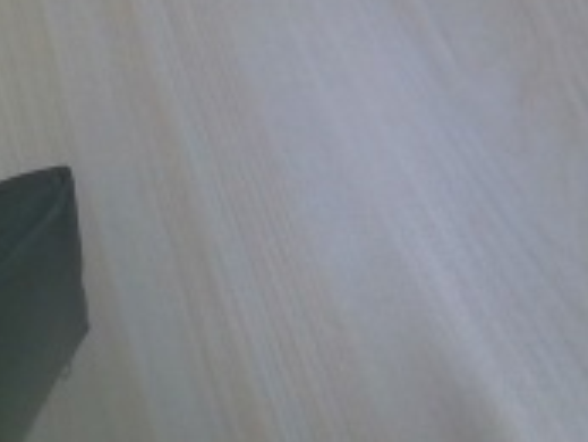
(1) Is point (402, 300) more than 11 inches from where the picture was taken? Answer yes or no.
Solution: no
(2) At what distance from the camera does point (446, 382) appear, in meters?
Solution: about 0.20 meters
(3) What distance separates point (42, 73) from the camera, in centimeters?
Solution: about 25 centimeters
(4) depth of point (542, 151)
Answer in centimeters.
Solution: about 22 centimeters
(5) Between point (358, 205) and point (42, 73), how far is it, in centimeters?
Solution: about 12 centimeters
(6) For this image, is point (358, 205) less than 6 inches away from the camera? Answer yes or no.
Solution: no
